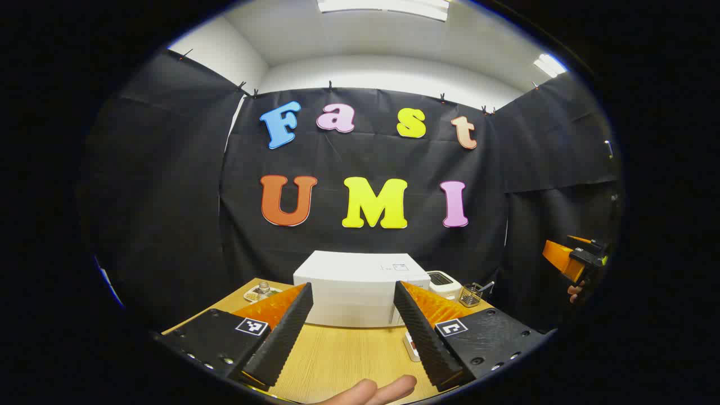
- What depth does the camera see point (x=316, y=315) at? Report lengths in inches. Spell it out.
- Eighteen inches
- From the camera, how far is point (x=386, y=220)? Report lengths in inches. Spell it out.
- Thirty-six inches
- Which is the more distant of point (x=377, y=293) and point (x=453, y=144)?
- Point (x=453, y=144)
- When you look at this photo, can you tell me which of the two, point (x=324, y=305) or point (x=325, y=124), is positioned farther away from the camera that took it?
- Point (x=325, y=124)
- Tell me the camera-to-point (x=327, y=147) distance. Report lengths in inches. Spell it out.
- Thirty-seven inches
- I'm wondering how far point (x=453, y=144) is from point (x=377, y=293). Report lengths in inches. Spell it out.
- Forty inches
